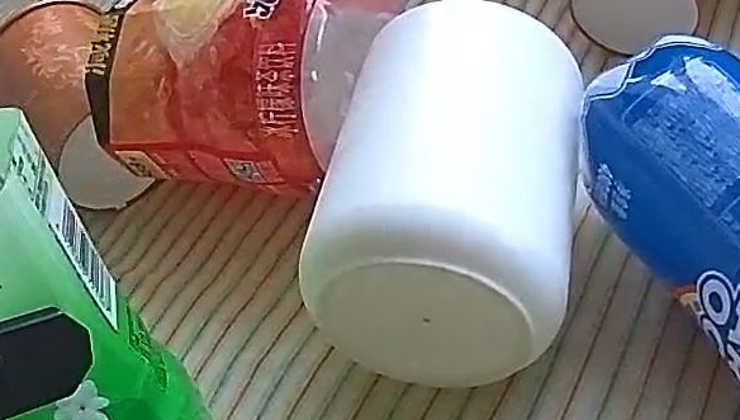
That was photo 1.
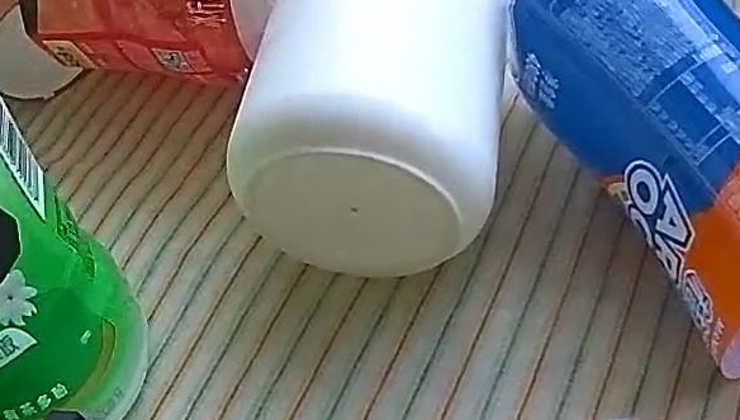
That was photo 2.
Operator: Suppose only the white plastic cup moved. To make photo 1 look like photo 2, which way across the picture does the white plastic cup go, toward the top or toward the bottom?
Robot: toward the top
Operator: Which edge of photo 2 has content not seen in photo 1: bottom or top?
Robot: bottom
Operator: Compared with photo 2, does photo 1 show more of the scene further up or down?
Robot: up
